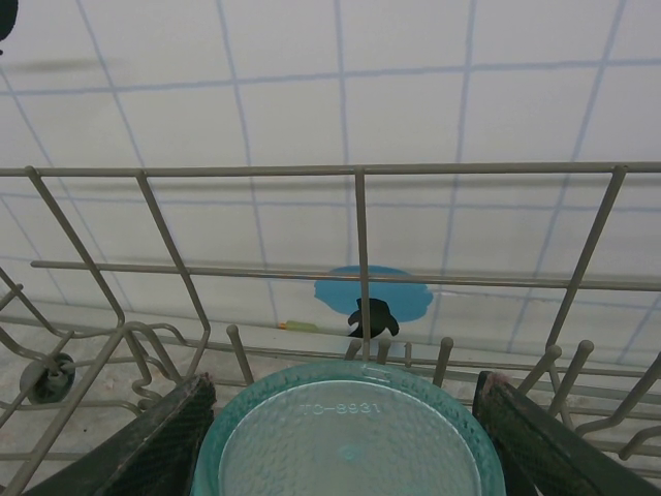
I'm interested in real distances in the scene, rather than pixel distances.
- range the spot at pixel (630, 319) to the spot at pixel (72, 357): 41.6 centimeters
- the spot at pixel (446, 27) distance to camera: 19.0 centimeters
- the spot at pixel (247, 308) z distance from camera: 34.8 centimeters
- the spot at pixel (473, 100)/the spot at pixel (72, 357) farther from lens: the spot at pixel (72, 357)
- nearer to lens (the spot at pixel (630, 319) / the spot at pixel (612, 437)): the spot at pixel (612, 437)
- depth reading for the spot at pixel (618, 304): 26.7 centimeters
